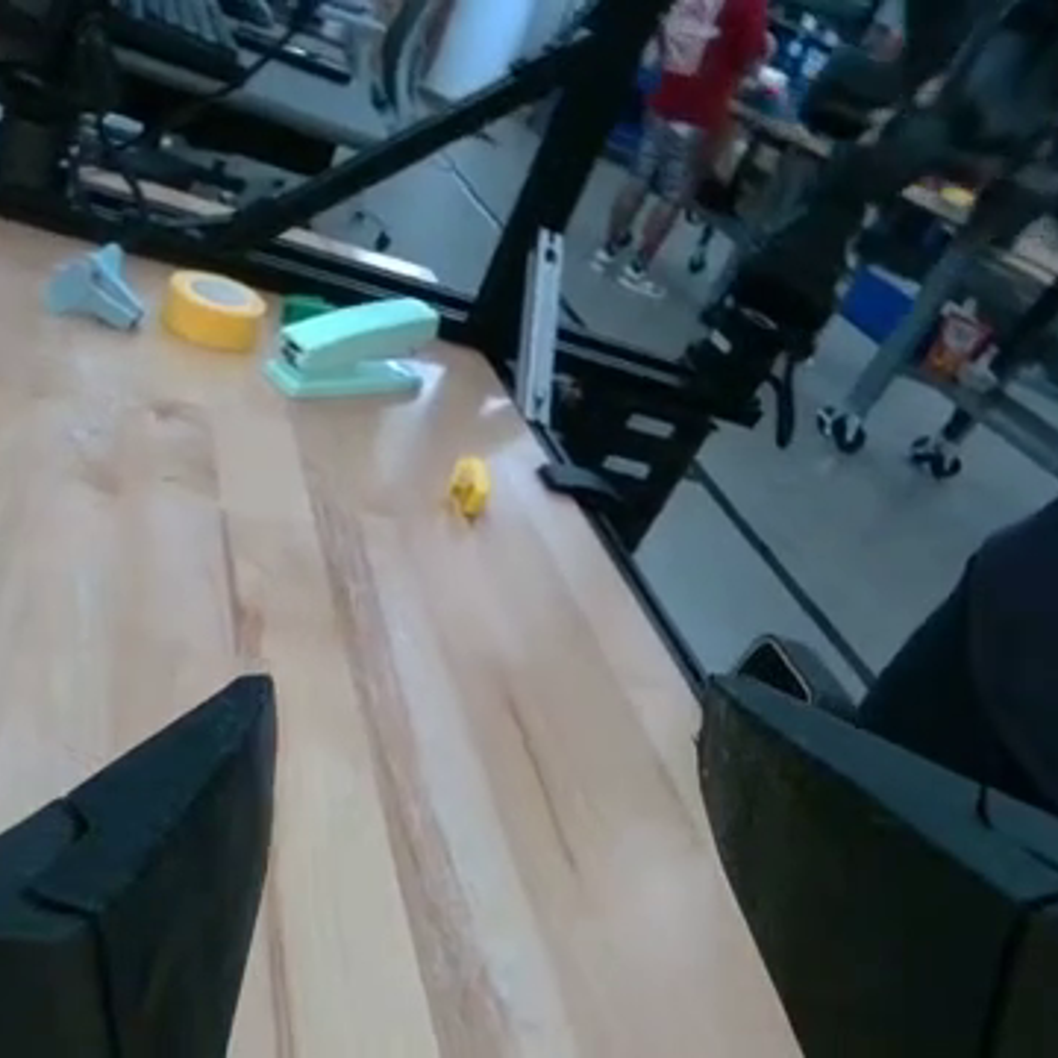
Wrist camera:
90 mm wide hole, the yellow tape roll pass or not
Yes
